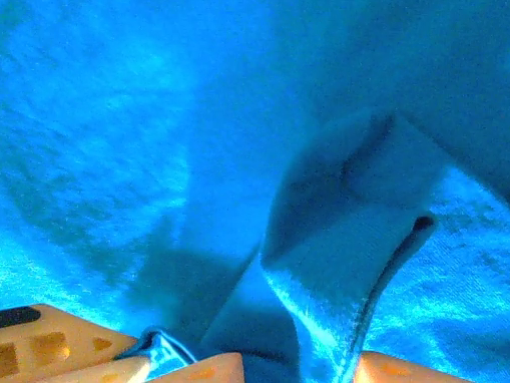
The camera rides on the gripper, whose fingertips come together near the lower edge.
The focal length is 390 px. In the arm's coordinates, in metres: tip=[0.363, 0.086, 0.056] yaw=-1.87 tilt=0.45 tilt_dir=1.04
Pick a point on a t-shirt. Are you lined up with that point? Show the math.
T-shirt: at (341, 233)
Spot straight below the gripper: (311, 351)
Gap right in the image ≈ 0.002 m
Gap up in the image ≈ 0.028 m
Image right, in the arm's axes = (cos(yaw), sin(yaw)) = (cos(-1.87), sin(-1.87)) = (-0.295, -0.956)
Image up, in the arm's axes = (-sin(yaw), cos(yaw)) = (0.956, -0.295)
Move = gap right * image right + gap up * image up = 0.002 * (-0.295, -0.956) + 0.028 * (0.956, -0.295) = (0.026, -0.010) m
Goal = tip + move = (0.363, 0.086) + (0.026, -0.010) = (0.389, 0.076) m
Length of the move = sqrt(0.026^2 + (-0.010)^2) = 0.028 m
Lined up (within 0.02 m)? 0.028 >= 0.02, so no
